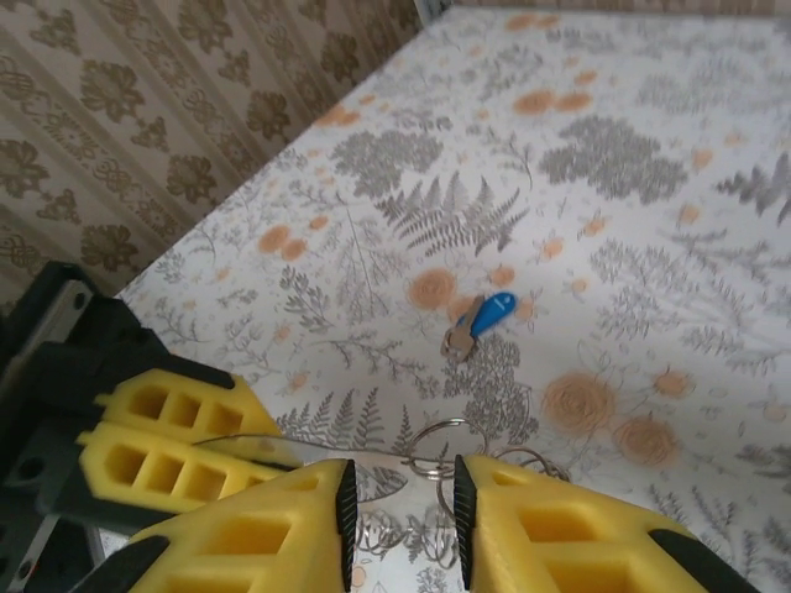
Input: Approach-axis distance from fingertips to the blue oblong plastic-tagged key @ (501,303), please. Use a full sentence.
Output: The approach depth from the fingertips to the blue oblong plastic-tagged key @ (501,303) is about 9.8 inches.
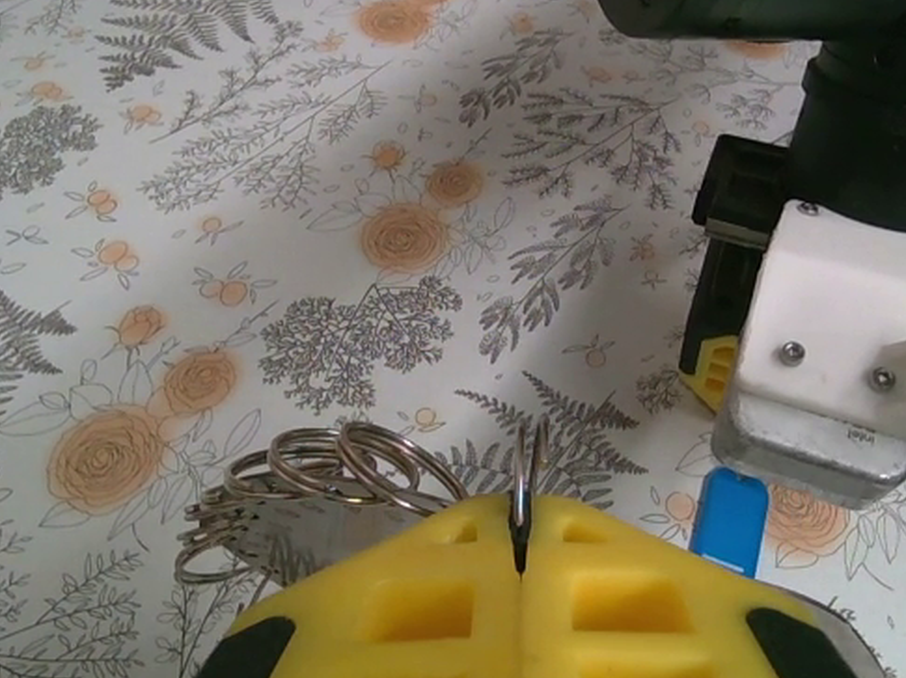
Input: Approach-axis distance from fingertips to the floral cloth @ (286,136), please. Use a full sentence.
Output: The approach depth from the fingertips to the floral cloth @ (286,136) is about 11.6 inches.
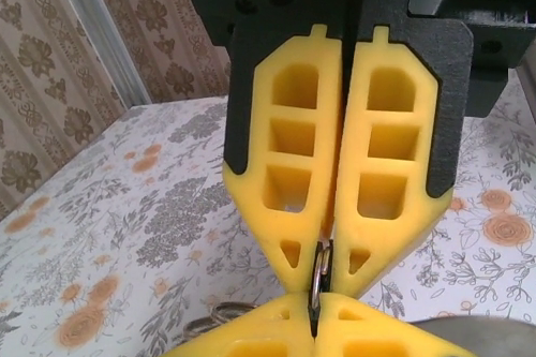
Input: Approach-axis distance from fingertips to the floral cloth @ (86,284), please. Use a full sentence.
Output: The approach depth from the fingertips to the floral cloth @ (86,284) is about 10.4 inches.
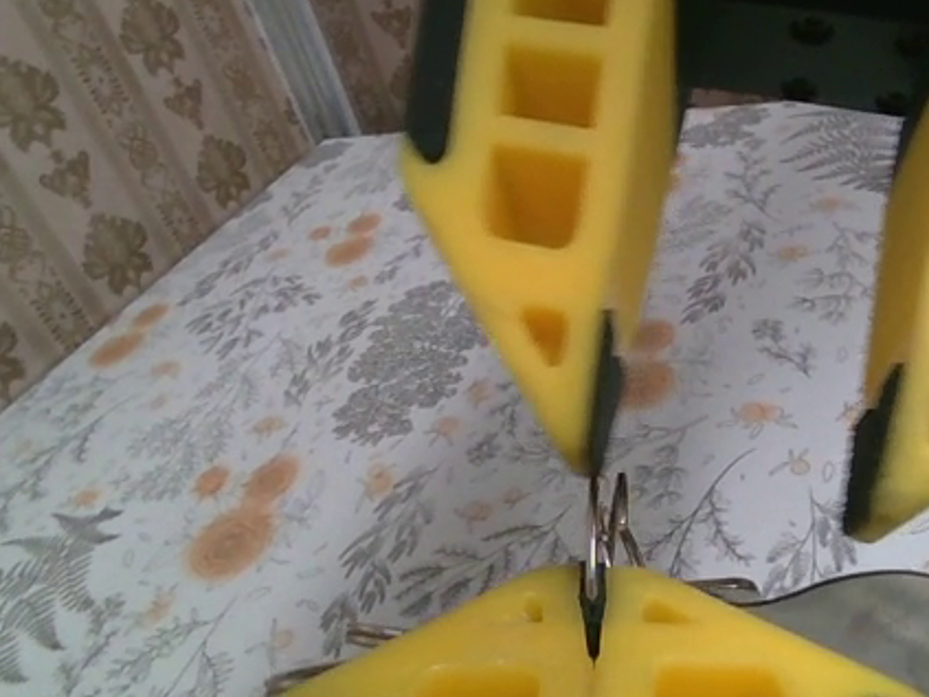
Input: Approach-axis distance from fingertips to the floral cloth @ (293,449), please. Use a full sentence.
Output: The approach depth from the fingertips to the floral cloth @ (293,449) is about 12.6 inches.
